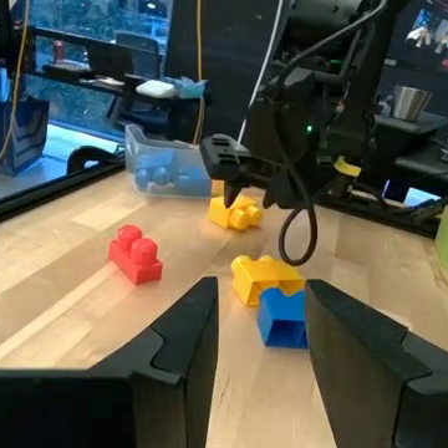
- If this image were mirrored left-to-right, would the yellow block at x=240, y=217 then be to the right or left of the red block at x=132, y=249? Format: JSON
- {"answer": "left"}
- Sorting by position in the frame with the highest in the image listed first, which of the yellow block at x=240, y=217 or the blue brick at x=281, y=310 comes first? Format: JSON
- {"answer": "the yellow block"}
- Would 'it's to the right of the blue brick at x=281, y=310' be a correct hint for locating the red block at x=132, y=249 in this photo? Format: JSON
- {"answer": "no"}
- A robot reported the yellow block at x=240, y=217 as the less distant object compared with the blue brick at x=281, y=310. Was that report accurate? Format: JSON
- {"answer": "no"}
- Reading the image line by line, starting at the top like a page of text, which of the blue brick at x=281, y=310 or the yellow block at x=240, y=217 comes earlier? Format: JSON
- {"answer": "the yellow block"}
